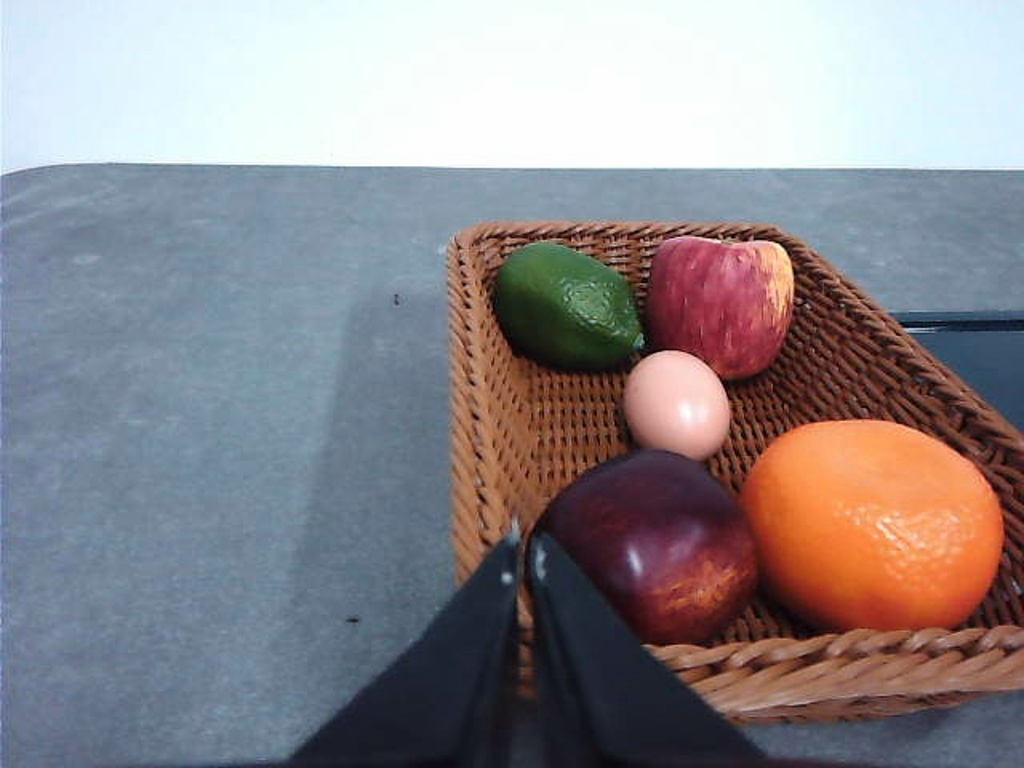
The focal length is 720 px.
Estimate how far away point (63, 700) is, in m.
0.223
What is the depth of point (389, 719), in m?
0.075
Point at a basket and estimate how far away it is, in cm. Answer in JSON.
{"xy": [532, 424], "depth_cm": 33.3}
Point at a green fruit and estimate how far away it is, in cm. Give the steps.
Position in the image: (564, 304)
Edge pixels: (495, 305), (634, 305)
Span in the image = 634 − 495 = 139 px
Physical span ≈ 7.0 cm
Distance = focal length × physical span ÷ span in the image = 720 × 7.0 ÷ 139 = 36.3 cm
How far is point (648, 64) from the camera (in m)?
0.682
